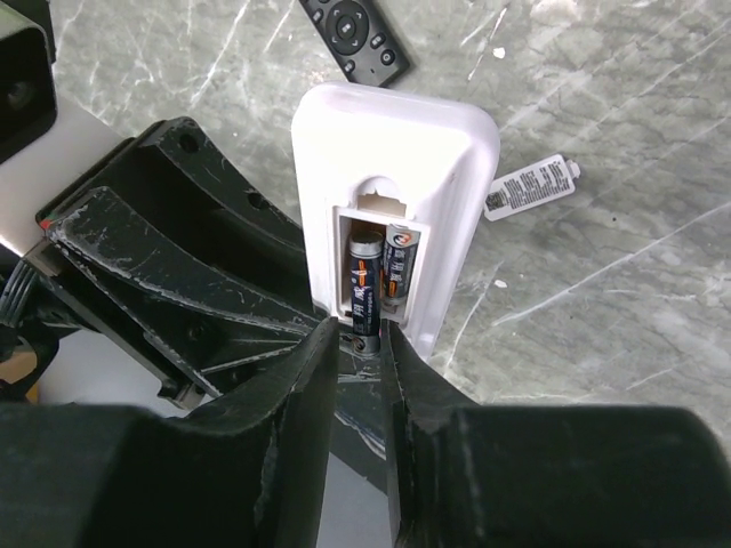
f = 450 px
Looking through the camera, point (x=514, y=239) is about 0.289 metres away.
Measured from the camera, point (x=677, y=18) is 0.213 metres away.
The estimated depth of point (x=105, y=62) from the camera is 0.390 metres.
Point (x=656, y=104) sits 0.229 metres from the camera.
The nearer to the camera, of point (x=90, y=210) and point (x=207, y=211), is point (x=90, y=210).
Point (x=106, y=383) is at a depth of 0.602 metres.
